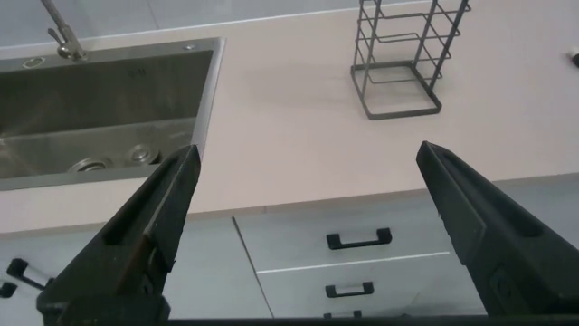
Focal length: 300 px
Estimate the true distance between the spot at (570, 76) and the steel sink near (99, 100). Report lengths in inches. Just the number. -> 40.7
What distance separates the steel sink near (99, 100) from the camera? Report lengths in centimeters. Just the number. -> 75.9
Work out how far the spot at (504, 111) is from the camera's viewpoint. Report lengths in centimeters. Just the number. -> 46.9
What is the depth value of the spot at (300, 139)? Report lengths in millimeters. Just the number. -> 449
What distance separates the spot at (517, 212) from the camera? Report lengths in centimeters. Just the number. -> 8.5
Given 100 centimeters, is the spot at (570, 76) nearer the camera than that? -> Yes.
